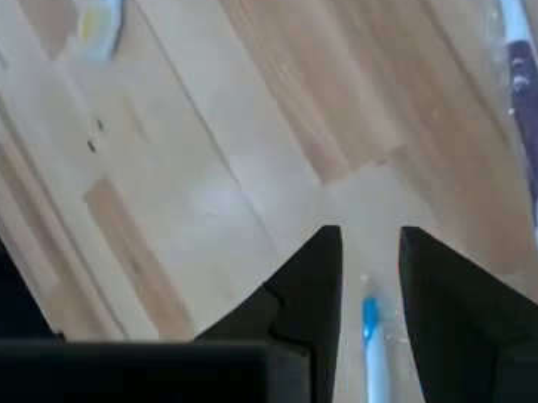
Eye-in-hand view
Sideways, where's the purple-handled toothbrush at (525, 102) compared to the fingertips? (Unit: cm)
Right by 5.3 cm.
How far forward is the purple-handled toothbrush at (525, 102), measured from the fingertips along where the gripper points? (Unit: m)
0.054 m.
